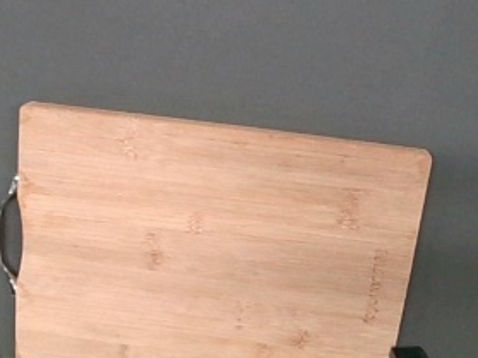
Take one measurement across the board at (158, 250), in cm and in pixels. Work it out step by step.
Physical size ≈ 32.6 cm
Opposite edges: (22, 234), (408, 281)
Size in the image = √((408 − 22)² + (281 − 234)²) = 389 px
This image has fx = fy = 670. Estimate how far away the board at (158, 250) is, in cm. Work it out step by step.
Distance from the camera = focal length × physical size ÷ size in the image = 670 × 32.6 ÷ 389 = 56.1 cm
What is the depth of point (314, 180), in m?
0.532
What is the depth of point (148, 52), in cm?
52.7
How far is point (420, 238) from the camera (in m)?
0.552
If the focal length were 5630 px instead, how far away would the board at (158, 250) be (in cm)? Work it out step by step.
Distance from the camera = focal length × physical size ÷ size in the image = 5630 × 32.6 ÷ 389 = 471.8 cm
